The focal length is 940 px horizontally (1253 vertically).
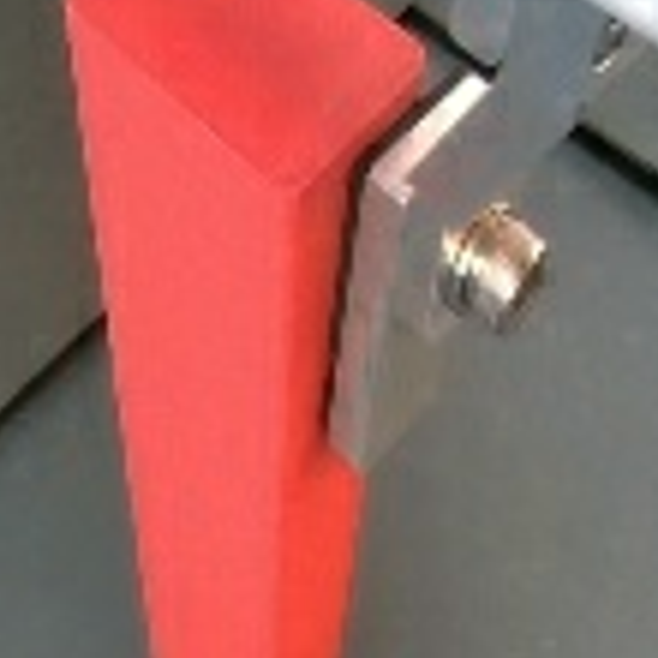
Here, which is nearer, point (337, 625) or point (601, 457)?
point (337, 625)

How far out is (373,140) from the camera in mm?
124

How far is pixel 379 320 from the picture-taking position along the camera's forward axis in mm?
129

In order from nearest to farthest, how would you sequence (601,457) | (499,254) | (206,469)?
(499,254), (206,469), (601,457)

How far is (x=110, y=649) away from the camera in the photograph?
23.5 cm

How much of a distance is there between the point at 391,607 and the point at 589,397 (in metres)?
0.08

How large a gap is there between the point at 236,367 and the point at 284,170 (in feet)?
0.10

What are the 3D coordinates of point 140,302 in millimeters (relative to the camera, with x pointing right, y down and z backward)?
(-31, -3, -153)

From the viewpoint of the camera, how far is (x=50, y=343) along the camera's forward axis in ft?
0.89

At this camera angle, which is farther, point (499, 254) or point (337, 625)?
point (337, 625)

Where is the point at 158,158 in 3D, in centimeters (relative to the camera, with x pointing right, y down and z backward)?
(-2.4, -1.8, -13.1)

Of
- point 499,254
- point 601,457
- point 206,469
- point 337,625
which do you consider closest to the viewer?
point 499,254

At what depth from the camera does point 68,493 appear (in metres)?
0.26

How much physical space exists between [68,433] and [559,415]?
0.14 m

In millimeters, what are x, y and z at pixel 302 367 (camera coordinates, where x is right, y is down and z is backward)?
(-4, 4, -136)

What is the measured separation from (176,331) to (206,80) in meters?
0.04

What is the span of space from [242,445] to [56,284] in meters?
0.14

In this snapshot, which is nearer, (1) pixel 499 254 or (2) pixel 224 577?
(1) pixel 499 254

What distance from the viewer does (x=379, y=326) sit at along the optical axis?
129 millimetres

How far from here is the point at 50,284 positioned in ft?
0.89

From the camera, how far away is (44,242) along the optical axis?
0.888ft

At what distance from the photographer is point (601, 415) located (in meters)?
0.29

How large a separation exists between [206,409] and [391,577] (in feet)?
0.38
